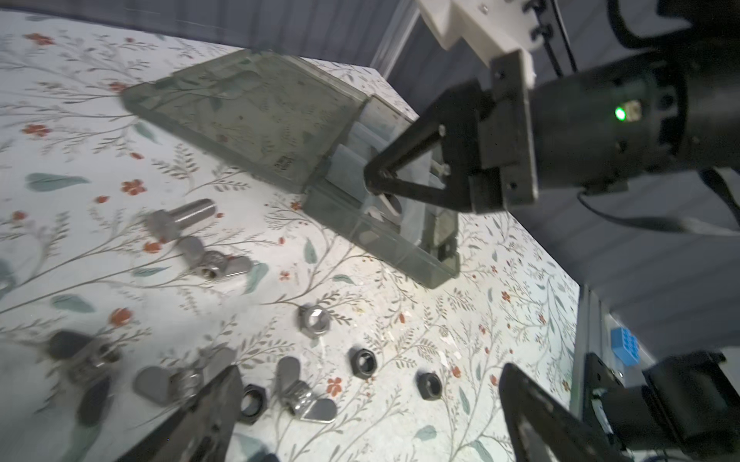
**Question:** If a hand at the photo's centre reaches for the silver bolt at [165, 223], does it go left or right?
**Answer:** left

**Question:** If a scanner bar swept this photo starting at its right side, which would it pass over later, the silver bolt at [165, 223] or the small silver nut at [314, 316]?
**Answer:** the silver bolt

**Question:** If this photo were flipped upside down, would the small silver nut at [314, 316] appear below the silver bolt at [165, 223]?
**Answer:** no

